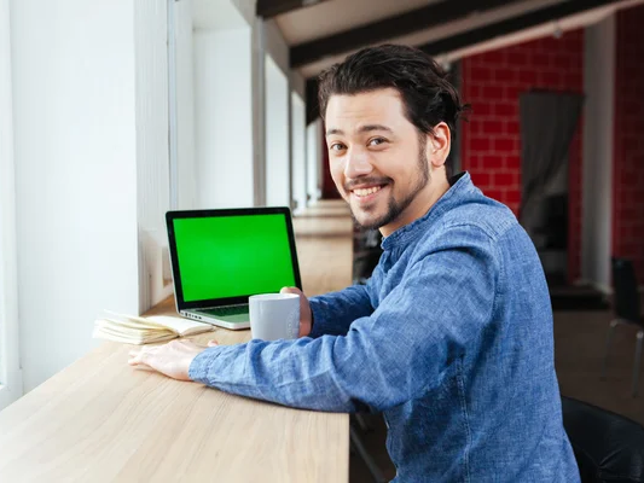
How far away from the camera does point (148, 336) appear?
1761 mm

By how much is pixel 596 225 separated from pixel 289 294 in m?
7.66

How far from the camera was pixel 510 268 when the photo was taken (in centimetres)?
121

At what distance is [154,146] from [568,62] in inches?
288

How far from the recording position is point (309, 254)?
381 cm

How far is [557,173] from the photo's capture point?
8346 mm

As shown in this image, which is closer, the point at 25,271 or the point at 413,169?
the point at 413,169

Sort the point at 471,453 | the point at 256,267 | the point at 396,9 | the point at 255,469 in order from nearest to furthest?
the point at 255,469 → the point at 471,453 → the point at 256,267 → the point at 396,9

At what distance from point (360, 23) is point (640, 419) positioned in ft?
10.8

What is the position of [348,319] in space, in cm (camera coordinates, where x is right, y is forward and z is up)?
(6, 182, -18)

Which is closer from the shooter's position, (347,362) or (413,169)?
(347,362)

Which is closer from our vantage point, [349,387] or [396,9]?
[349,387]

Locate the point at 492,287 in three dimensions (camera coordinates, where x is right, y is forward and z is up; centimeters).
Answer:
(26, 117, -7)

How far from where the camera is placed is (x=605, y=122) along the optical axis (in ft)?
27.5

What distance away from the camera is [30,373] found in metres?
1.97

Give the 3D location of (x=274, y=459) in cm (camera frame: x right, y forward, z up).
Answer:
(-6, 104, -30)

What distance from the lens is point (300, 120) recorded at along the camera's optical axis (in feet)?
26.3

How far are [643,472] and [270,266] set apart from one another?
51.9 inches

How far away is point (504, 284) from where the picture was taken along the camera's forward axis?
120 centimetres

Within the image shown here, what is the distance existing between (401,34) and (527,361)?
4.67 m

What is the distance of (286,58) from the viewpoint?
5.80 m

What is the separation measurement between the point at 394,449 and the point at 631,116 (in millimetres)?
7797

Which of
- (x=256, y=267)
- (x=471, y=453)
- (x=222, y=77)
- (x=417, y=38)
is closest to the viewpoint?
(x=471, y=453)
